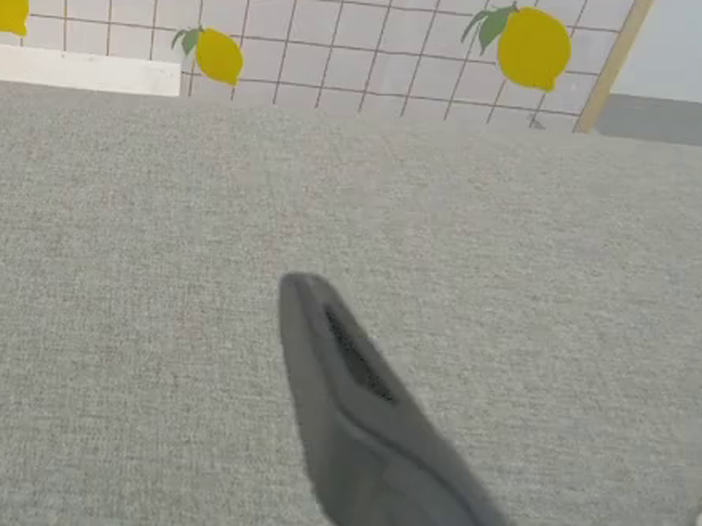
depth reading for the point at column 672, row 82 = 120.0 centimeters
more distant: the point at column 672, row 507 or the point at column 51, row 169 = the point at column 51, row 169
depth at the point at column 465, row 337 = 27.1 centimeters
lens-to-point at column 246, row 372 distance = 23.4 centimeters
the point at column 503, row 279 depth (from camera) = 30.3 centimeters
